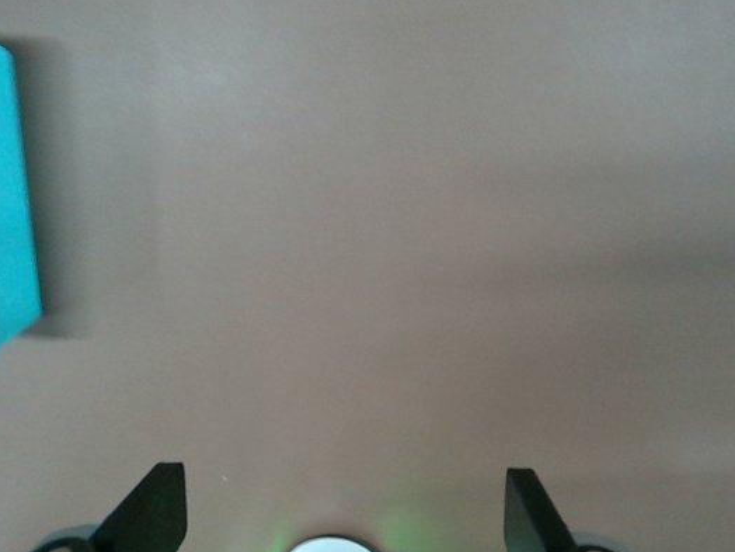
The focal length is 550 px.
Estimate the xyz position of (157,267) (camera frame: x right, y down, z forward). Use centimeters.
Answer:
(-24.1, -0.9, 63.0)

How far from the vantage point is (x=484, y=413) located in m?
0.661

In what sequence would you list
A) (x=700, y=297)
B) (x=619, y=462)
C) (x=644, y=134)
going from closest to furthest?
(x=644, y=134) → (x=700, y=297) → (x=619, y=462)

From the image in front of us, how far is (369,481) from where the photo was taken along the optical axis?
0.697m

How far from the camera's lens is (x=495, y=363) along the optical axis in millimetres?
641

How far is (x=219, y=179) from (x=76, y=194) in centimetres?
16.4

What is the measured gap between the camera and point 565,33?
0.538 metres

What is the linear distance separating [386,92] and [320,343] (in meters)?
0.291

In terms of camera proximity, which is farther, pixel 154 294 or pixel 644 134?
pixel 154 294

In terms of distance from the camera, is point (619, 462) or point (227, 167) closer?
point (227, 167)

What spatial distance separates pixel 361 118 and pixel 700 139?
0.355 metres

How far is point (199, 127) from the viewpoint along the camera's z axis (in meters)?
0.584

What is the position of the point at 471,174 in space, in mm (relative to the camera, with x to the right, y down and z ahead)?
(112, -108, 582)

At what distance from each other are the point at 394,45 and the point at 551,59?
159 mm

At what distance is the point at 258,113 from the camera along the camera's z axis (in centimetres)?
57.6

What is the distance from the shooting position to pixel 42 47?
1.872 feet

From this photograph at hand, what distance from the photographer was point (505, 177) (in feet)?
1.905

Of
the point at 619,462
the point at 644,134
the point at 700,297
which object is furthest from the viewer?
the point at 619,462

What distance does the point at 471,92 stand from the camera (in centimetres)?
55.9

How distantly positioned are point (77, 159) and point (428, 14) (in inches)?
15.86

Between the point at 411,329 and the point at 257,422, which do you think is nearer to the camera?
the point at 411,329

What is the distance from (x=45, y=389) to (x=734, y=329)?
0.838 meters

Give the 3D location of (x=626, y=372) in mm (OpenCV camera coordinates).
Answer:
(309, 116, 636)
